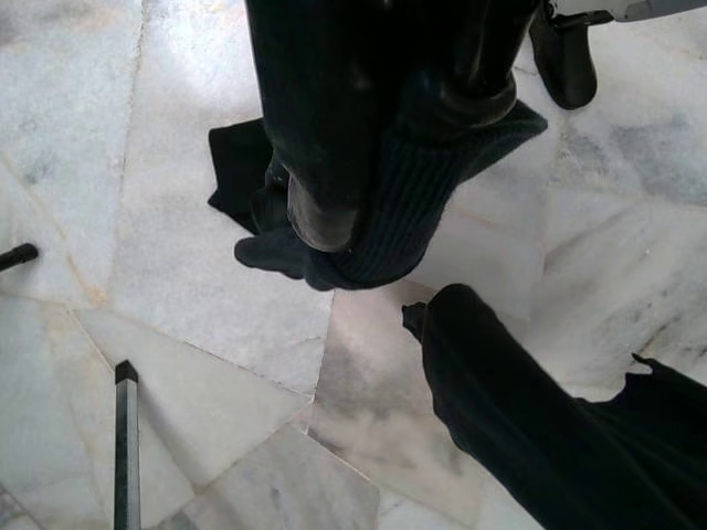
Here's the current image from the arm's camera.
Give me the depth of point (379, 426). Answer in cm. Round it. 69 centimeters
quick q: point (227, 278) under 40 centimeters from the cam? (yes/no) No
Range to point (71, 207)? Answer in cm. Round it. 61 centimeters
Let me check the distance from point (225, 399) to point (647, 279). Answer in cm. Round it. 68 centimeters
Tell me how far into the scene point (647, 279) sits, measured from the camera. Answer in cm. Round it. 69 centimeters
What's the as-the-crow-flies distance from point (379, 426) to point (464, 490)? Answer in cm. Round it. 18 centimeters
